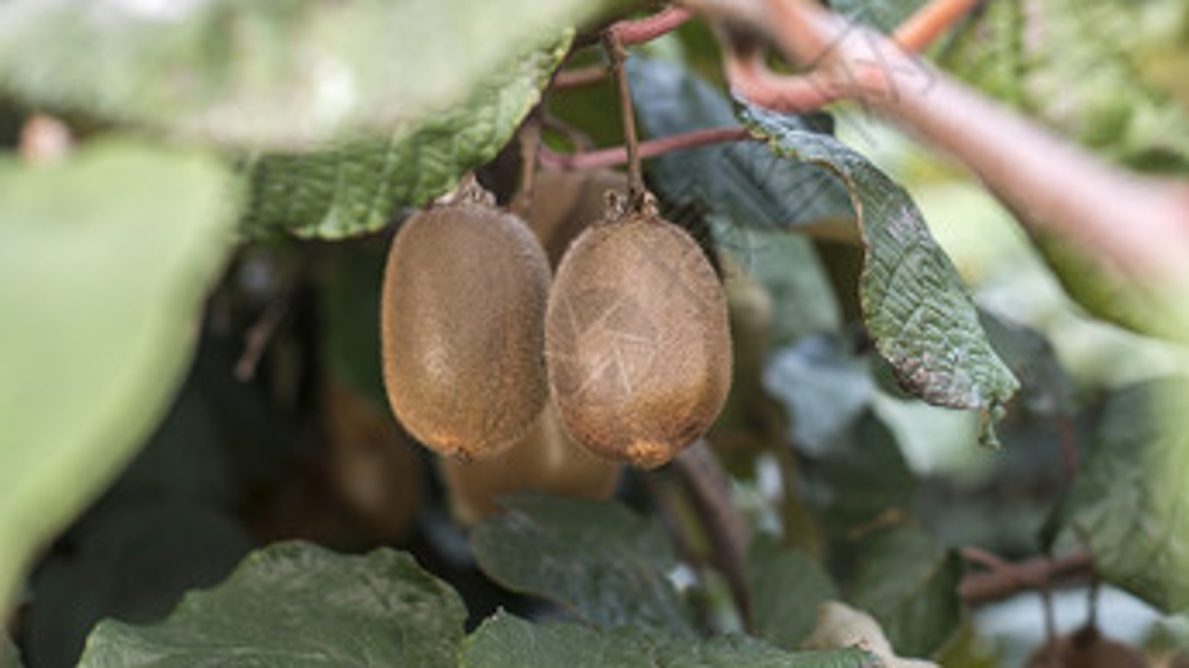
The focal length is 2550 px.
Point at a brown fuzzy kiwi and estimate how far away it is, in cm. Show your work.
Location: (466, 328)
Edges: (463, 204), (466, 456)
Span in pixels = √((466 − 463)² + (456 − 204)²) = 252 px
Physical span ≈ 6.7 cm
Depth = focal length × physical span ÷ span in pixels = 2550 × 6.7 ÷ 252 = 67.8 cm
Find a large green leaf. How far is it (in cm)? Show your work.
Location: (904, 280)
Edges: (753, 108), (994, 425)
Span in pixels = √((994 − 753)² + (425 − 108)²) = 398 px
Physical span ≈ 10.6 cm
Depth = focal length × physical span ÷ span in pixels = 2550 × 10.6 ÷ 398 = 67.9 cm
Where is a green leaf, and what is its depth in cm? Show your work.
Location: (394, 160)
Edges: (242, 232), (570, 43)
Span in pixels = √((570 − 242)² + (232 − 43)²) = 379 px
Physical span ≈ 8.9 cm
Depth = focal length × physical span ÷ span in pixels = 2550 × 8.9 ÷ 379 = 59.9 cm
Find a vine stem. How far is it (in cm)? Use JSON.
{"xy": [1039, 153], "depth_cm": 45.0}
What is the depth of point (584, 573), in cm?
82.7
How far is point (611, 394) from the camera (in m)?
0.650
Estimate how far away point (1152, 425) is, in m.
0.898
